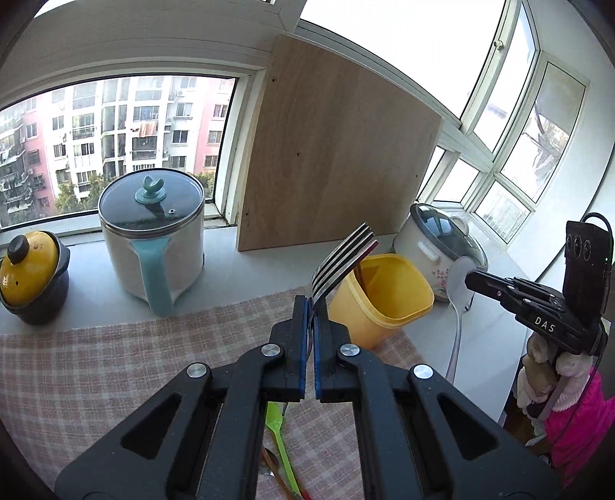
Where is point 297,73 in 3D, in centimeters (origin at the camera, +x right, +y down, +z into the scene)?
(-1.8, -27.4, 31.2)

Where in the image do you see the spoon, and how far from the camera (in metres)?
(459,281), 0.192 metres

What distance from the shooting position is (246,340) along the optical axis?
1.078 feet

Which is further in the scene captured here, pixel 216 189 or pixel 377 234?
pixel 377 234

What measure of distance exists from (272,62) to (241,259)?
0.360 metres

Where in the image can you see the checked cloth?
[115, 365]

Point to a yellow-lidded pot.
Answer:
(31, 277)

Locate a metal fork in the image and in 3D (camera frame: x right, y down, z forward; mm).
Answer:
(340, 262), at (17, 10, 122)

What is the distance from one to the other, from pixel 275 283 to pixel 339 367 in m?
0.375

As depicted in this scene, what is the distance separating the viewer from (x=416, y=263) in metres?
0.524

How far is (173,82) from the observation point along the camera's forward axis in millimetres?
294

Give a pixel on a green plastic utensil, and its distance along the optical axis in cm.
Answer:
(281, 442), 21.7 cm

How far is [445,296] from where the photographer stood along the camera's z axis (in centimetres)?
51.3

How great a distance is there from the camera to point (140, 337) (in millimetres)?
260

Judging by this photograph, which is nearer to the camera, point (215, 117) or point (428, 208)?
point (215, 117)

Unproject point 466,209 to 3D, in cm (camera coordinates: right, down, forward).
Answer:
(114.4, -24.0, 142.8)

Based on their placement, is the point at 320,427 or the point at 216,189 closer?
the point at 320,427

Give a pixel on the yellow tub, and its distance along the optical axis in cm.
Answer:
(388, 304), 41.1 cm

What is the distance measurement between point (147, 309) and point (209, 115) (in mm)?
366

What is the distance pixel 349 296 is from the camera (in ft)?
1.008

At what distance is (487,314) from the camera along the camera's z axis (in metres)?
0.602

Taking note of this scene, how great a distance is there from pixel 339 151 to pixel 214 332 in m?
0.402

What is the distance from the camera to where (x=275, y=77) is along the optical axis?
11.82 inches
